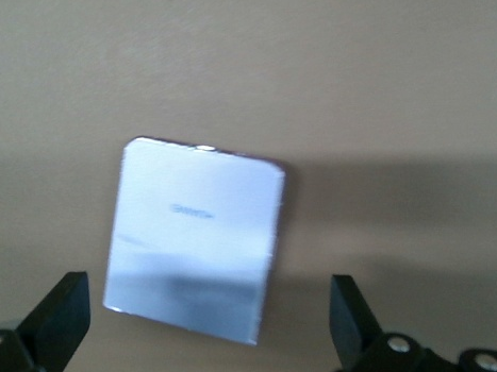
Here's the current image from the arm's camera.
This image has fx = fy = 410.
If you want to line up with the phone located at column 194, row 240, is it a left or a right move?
I'd say left.
